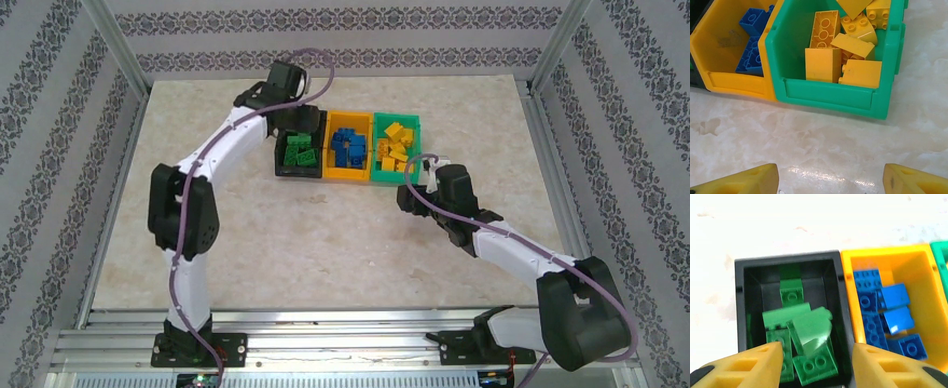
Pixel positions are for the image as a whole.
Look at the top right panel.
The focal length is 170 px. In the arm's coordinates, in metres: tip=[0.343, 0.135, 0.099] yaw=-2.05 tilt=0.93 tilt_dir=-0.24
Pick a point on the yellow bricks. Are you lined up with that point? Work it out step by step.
Yellow bricks: at (821, 64)
Spot straight below the gripper: (858, 179)
Error right in the image ≈ -0.023 m
Error up in the image ≈ 0.111 m
Image right, in the arm's axes = (cos(yaw), sin(yaw)) = (cos(-2.05), sin(-2.05)) = (-0.461, -0.887)
Image up, in the arm's axes = (-sin(yaw), cos(yaw)) = (0.887, -0.461)
Move = error right · image right + error up · image up = -0.023 · (-0.461, -0.887) + 0.111 · (0.887, -0.461) = (0.109, -0.031) m
Goal = tip + move = (0.343, 0.135) + (0.109, -0.031) = (0.452, 0.104) m
Length of the move = √(0.109² + (-0.031)²) = 0.113 m
Lined up (within 0.02 m)? 0.113 ≥ 0.02, so no
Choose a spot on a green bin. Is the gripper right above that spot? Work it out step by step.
Green bin: at (830, 92)
Spot straight below the gripper: (858, 179)
Error right in the image ≈ -0.014 m
Error up in the image ≈ 0.077 m
Image right, in the arm's axes = (cos(yaw), sin(yaw)) = (cos(-2.05), sin(-2.05)) = (-0.461, -0.887)
Image up, in the arm's axes = (-sin(yaw), cos(yaw)) = (0.887, -0.461)
Move = error right · image right + error up · image up = -0.014 · (-0.461, -0.887) + 0.077 · (0.887, -0.461) = (0.075, -0.023) m
Goal = tip + move = (0.343, 0.135) + (0.075, -0.023) = (0.418, 0.112) m
Length of the move = √(0.075² + (-0.023)²) = 0.078 m
Lined up (within 0.02 m)? 0.078 ≥ 0.02, so no
